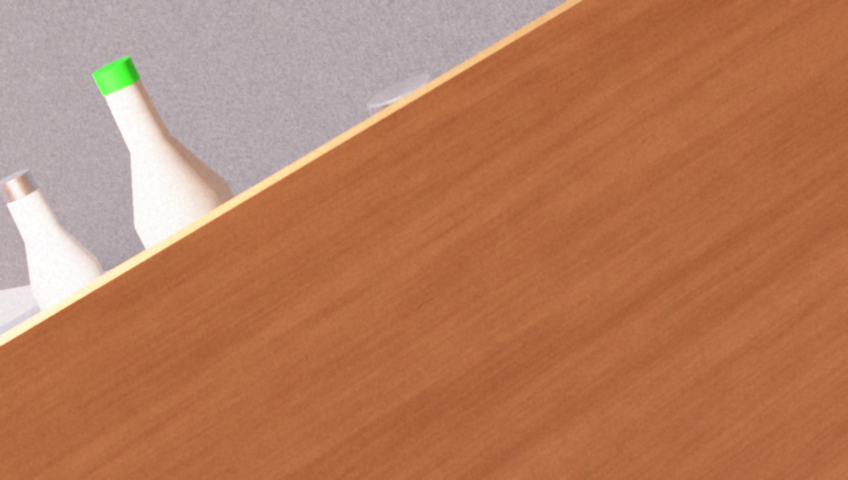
> What depth does the camera see the spot at pixel [75, 260] at in m?
Roughly 1.69 meters from the viewpoint.
> Depth of the spot at pixel [91, 271] from the viewer in m?
Close to 1.70 meters.
> What depth would a depth sensor at the camera report for the spot at pixel [638, 460] in m?
Depth: 1.27 meters.
> Report the point-to-point distance between the spot at pixel [45, 253] and the spot at pixel [186, 164]. Measure in m.
Around 0.24 meters, point to point.
> closer to camera: the spot at pixel [136, 139] or the spot at pixel [711, 333]?
the spot at pixel [711, 333]
> Need depth of the spot at pixel [186, 164] from the camera. Measure in m.
I'd estimate 1.50 meters.
